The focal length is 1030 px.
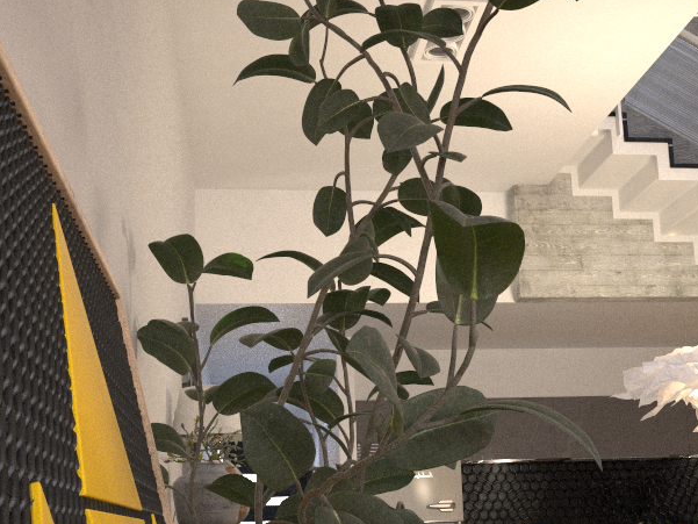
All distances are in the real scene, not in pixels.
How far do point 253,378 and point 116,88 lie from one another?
2.66 ft

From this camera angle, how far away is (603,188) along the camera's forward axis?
739 cm

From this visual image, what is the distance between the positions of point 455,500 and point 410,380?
564cm

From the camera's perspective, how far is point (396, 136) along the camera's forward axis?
174 centimetres

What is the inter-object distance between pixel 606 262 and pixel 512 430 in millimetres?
2012

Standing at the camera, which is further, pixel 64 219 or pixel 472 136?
pixel 472 136

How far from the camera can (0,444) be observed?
1.97 ft

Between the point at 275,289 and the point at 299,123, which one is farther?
the point at 275,289

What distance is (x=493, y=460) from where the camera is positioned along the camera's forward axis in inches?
338

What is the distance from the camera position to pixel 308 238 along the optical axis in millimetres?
7286

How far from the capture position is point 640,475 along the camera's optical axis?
8.98 m

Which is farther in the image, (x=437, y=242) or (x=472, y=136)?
(x=472, y=136)

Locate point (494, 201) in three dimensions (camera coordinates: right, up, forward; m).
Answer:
(1.06, 0.44, 7.50)

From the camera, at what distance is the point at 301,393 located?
101 inches

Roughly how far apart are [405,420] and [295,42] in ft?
3.63

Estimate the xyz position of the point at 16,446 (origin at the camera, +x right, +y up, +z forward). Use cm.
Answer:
(-21, -12, 66)

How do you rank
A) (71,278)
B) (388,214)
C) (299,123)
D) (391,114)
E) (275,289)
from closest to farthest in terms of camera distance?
(71,278)
(391,114)
(388,214)
(299,123)
(275,289)

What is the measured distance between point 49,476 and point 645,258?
22.9ft

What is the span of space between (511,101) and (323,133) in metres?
3.96

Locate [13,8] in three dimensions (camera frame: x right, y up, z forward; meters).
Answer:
(-0.44, 0.33, 1.40)

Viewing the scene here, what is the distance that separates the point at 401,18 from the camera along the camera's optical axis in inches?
94.9

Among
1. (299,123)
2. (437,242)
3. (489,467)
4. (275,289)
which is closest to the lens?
(437,242)

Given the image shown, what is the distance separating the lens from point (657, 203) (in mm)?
7208
